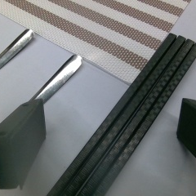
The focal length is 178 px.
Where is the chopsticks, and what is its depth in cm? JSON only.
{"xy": [151, 78], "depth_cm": 11.4}
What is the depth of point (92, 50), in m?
0.132
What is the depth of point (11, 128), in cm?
6.2
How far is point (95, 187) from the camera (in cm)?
8.6
